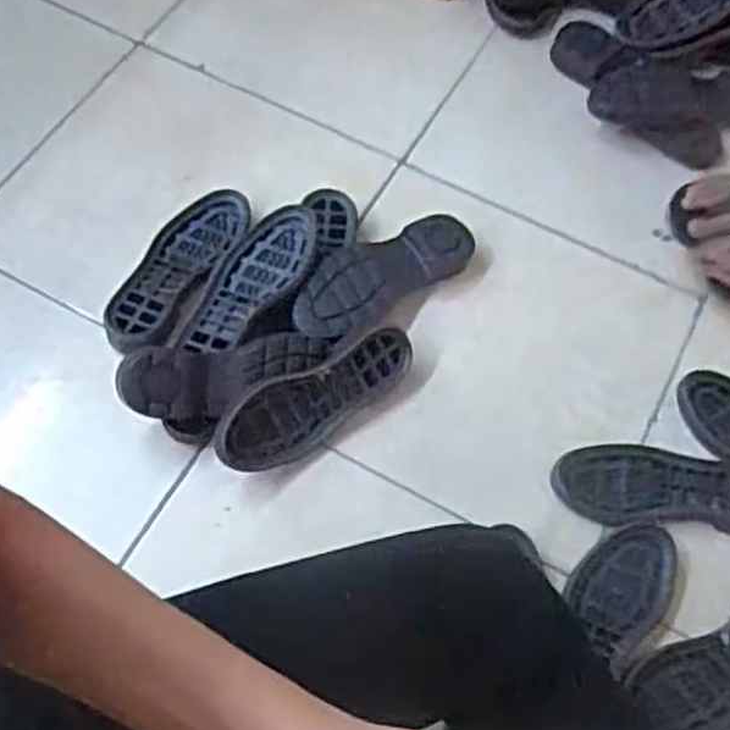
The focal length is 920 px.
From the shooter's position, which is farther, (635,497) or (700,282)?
(700,282)

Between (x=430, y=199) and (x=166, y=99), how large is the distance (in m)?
0.390

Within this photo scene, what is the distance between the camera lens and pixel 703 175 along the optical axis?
1225mm

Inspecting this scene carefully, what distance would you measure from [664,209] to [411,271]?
1.140 feet

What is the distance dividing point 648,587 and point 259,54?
2.762 feet

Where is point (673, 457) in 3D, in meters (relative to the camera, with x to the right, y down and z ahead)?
(0.325, 0.100, 1.016)

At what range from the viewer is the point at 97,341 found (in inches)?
39.78

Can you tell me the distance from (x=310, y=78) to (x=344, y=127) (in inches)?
3.44

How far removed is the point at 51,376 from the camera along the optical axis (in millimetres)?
978

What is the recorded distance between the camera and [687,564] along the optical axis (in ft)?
3.164

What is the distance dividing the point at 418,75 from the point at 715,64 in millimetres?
401

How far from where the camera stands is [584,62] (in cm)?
132.5

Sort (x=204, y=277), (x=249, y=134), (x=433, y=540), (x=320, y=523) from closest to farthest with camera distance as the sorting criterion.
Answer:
(x=433, y=540), (x=320, y=523), (x=204, y=277), (x=249, y=134)

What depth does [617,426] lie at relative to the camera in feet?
3.415

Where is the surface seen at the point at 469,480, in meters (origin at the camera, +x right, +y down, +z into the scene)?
(0.109, 0.123, 0.984)

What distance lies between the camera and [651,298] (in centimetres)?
113.9

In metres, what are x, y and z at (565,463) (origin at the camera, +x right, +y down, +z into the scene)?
(0.211, 0.105, 1.000)

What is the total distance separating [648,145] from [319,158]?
43.2 centimetres

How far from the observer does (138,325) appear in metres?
1.011

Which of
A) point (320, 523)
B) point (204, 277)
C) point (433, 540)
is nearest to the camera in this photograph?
point (433, 540)

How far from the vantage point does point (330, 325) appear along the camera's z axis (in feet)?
3.312

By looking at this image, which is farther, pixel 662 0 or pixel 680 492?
pixel 662 0

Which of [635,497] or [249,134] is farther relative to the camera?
[249,134]
